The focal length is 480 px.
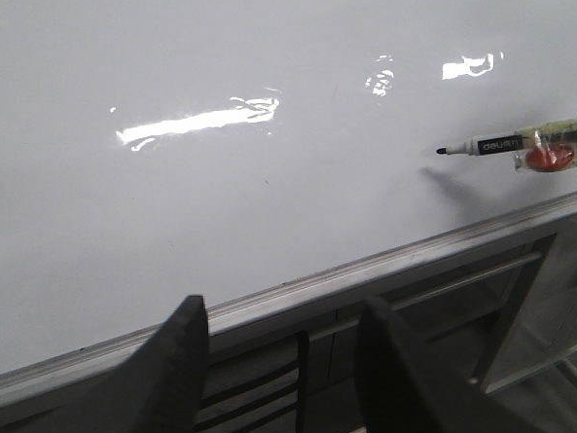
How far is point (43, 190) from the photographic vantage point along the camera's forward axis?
0.928ft

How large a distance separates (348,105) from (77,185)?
0.191 metres

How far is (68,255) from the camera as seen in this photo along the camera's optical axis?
292mm

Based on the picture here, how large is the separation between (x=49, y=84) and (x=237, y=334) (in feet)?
0.657

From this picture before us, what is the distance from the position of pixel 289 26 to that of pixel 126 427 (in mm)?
305

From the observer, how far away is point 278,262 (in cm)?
34.3

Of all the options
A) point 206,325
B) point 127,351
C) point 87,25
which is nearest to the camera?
point 206,325

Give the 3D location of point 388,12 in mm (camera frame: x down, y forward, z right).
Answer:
(-150, 347, 73)

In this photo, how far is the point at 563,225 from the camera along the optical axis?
17.73 inches

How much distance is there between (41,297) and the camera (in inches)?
11.43

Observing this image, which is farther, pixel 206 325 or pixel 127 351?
pixel 127 351

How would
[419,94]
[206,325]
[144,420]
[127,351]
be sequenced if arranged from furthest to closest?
1. [419,94]
2. [127,351]
3. [206,325]
4. [144,420]

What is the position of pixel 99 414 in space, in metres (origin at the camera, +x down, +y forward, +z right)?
(0.027, 0.066, -0.025)

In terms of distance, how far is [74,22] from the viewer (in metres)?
0.278

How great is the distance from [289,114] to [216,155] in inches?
2.34

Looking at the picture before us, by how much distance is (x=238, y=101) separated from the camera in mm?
318

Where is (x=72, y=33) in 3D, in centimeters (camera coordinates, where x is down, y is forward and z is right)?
(-10.7, 27.8, -12.6)

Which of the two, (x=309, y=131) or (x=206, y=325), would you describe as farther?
(x=309, y=131)

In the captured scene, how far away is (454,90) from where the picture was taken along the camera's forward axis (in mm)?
375

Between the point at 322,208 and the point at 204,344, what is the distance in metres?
0.247

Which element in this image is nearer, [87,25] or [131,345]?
[87,25]

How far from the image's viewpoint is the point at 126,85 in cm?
29.1

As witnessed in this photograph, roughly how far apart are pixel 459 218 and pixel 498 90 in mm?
108
